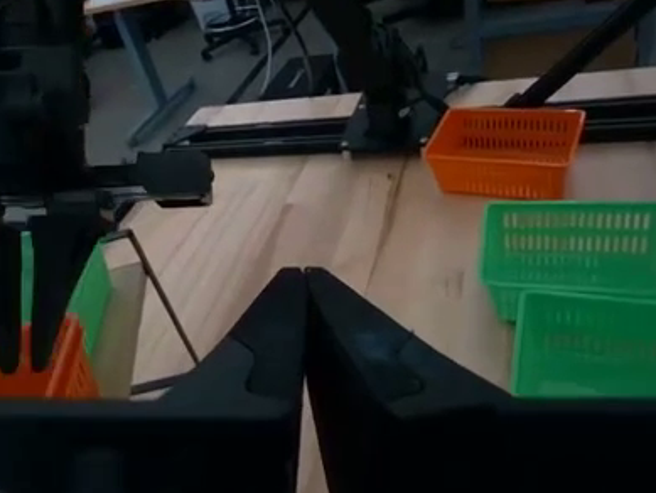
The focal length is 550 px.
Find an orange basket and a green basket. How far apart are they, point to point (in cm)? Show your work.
Orange basket: pixel (521, 147), depth ≈ 65.8 cm
Green basket: pixel (604, 249), depth ≈ 50.9 cm
Gap in the image plane ≈ 11.0 cm
Depth gap = 65.8 - 50.9 = 14.9 cm
Total distance = √(gap in the image plane² + depth gap²) = √(11.0² + 14.9²) = 18.5 cm
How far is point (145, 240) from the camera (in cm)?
75.1
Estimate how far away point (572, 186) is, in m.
0.61
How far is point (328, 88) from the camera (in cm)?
262.3
